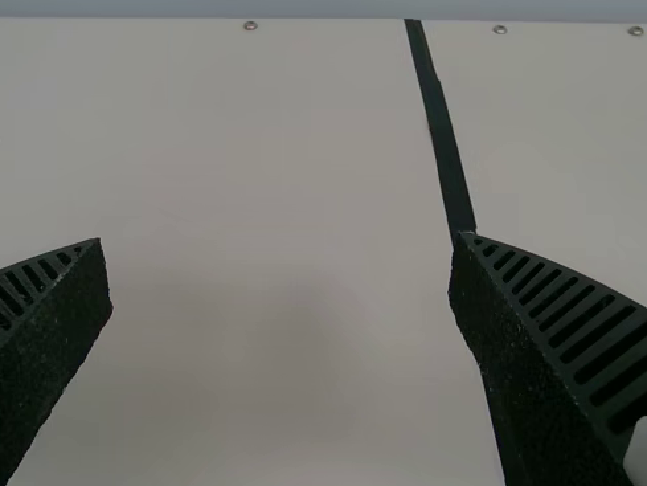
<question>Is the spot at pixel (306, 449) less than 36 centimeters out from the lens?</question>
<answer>yes</answer>
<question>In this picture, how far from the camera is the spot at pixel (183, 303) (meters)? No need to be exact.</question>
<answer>0.32</answer>
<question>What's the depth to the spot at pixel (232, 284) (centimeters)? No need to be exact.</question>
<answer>33</answer>
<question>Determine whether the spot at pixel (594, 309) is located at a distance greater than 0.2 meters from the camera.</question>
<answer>no</answer>
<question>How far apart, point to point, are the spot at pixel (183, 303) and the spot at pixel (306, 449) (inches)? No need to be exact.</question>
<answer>5</answer>
